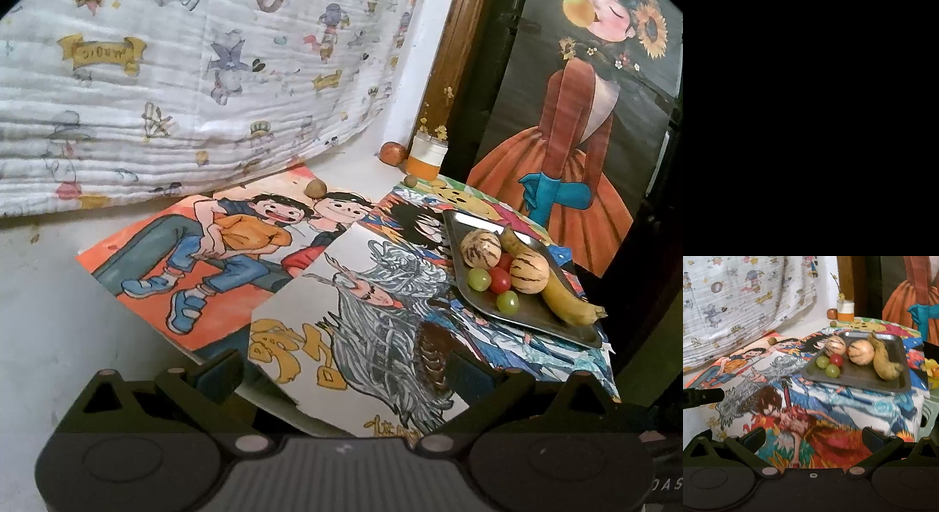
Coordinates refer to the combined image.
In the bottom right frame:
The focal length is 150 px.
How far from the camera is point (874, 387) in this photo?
227 mm

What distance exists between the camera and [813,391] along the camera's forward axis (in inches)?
9.90

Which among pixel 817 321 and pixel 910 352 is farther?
pixel 817 321

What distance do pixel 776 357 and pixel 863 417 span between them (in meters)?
0.27

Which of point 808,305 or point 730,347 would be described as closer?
point 730,347

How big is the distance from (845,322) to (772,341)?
0.36 meters

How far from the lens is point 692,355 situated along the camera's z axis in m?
0.32

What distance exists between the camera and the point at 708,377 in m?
0.34

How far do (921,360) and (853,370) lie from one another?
19.7 cm

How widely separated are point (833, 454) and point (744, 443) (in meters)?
0.11

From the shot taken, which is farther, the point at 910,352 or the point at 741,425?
the point at 910,352

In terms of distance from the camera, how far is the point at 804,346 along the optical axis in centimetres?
42.1

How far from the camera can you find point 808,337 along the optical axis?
48.5cm

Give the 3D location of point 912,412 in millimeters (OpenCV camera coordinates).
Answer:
(149, 39, 181)

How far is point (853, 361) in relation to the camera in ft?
0.99

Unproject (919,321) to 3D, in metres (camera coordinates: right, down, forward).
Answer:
(0.613, -0.366, 0.630)

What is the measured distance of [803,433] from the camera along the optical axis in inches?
7.19
